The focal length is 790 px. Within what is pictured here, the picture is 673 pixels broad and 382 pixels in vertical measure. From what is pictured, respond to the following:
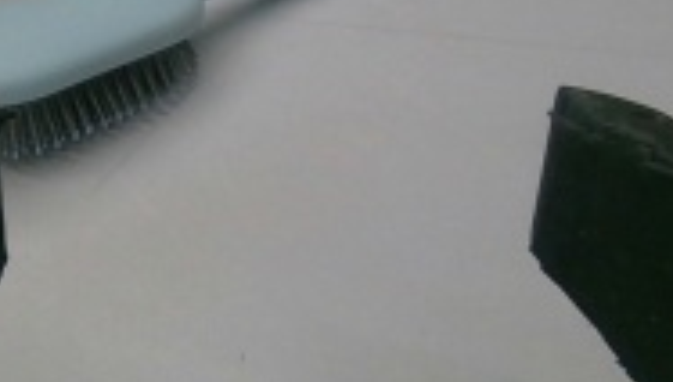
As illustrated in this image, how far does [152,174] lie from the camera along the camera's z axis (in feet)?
0.839

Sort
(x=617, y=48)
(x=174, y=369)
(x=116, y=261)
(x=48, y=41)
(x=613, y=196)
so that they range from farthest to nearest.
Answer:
(x=617, y=48)
(x=48, y=41)
(x=116, y=261)
(x=174, y=369)
(x=613, y=196)

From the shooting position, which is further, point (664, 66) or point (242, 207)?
point (664, 66)

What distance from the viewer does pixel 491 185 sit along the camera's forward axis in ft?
0.806

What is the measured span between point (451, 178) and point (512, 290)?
46mm

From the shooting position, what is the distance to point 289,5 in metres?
0.348

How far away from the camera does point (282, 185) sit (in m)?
0.249

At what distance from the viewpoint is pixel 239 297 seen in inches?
8.40

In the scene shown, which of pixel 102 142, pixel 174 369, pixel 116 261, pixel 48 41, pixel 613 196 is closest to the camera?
pixel 613 196

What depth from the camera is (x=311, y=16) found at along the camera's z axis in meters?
0.338

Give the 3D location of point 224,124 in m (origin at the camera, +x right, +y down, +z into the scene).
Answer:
(-0.040, -0.024, 0.277)

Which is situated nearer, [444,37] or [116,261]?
[116,261]

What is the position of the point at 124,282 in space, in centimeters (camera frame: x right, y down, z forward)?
(-6.0, 2.6, 21.7)

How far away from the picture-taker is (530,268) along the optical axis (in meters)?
0.220

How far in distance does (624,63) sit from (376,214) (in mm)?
118

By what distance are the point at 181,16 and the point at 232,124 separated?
0.140 ft

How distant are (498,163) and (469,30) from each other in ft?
0.287

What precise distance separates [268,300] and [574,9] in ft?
0.628

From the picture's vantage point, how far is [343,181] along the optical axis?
9.82 inches

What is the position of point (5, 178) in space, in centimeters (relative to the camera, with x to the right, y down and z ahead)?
(-11.3, -0.4, 25.6)

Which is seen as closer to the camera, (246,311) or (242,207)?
(246,311)

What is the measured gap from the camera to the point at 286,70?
0.304 meters
